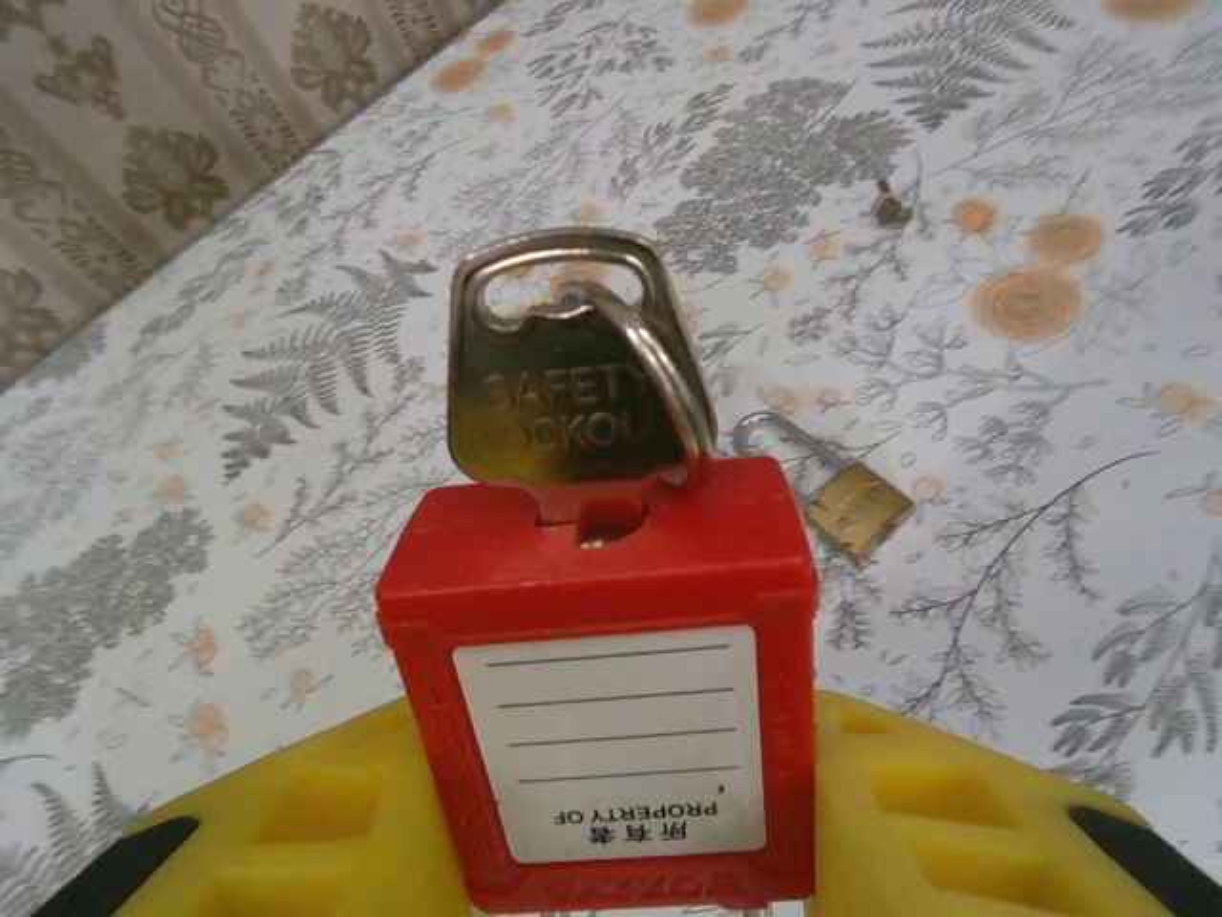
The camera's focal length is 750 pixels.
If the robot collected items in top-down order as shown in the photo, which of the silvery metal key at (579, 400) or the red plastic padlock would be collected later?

The red plastic padlock.

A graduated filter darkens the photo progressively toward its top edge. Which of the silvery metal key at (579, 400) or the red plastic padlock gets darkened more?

The silvery metal key.

